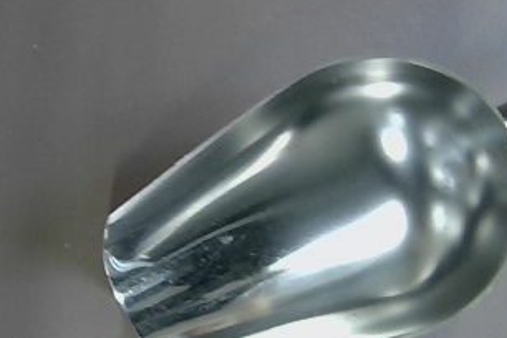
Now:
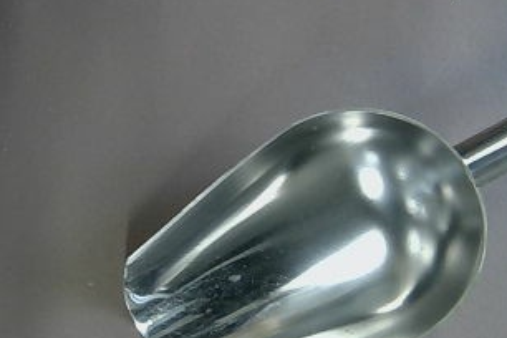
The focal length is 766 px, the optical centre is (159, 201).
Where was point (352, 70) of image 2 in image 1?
[378, 21]
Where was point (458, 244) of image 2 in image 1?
[491, 221]
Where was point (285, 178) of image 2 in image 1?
[295, 136]
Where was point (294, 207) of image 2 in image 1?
[302, 171]
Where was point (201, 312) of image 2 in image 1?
[189, 284]
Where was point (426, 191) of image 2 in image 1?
[457, 159]
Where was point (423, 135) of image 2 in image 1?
[460, 92]
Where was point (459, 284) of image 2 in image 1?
[490, 266]
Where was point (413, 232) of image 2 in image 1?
[438, 206]
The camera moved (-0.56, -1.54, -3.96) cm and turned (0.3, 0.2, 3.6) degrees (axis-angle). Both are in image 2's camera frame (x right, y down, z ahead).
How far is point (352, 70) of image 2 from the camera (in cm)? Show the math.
In image 1: (378, 21)
Lens distortion: small
With the camera's turn undone = (378, 21) rotated by (-0.3, -0.2, -3.6) degrees = (363, 12)
Parallax in y = 12 - 70 = -58 px
Pixels from centre = 12 - 201 = -189 px
Depth = (focal length * move down - pixels from centre * move ahead) / parallax = (766 * (-1.54) - (-189) * (-3.96)) / (-58) = (-1179.64 - 748.44) / (-58) = -1928.08 / (-58) = 33.2 cm
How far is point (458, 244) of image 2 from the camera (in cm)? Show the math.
In image 1: (491, 221)
Lens distortion: small
With the camera's turn undone = (491, 221) rotated by (-0.3, -0.2, -3.6) degrees = (489, 204)
Parallax in y = 204 - 244 = -40 px
Pixels from centre = 204 - 201 = 3 px
Depth = (focal length * move down - pixels from centre * move ahead) / parallax = (766 * (-1.54) - 3 * (-3.96)) / (-40) = (-1179.64 - (-11.88)) / (-40) = -1167.76 / (-40) = 29.2 cm
